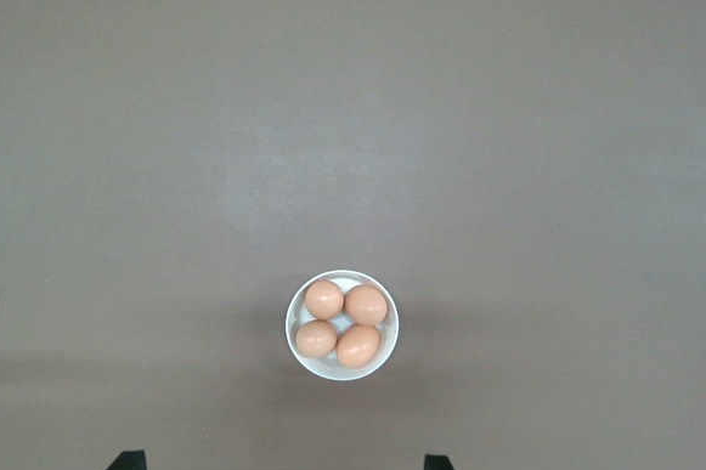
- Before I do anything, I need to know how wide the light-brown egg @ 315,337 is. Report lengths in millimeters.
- approximately 43 millimeters
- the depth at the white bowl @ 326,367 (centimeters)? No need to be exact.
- approximately 51 centimeters
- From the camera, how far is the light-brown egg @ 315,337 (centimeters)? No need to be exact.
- approximately 50 centimeters
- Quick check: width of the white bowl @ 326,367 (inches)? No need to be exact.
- approximately 5 inches
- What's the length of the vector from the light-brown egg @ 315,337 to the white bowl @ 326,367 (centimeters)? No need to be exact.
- approximately 4 centimeters
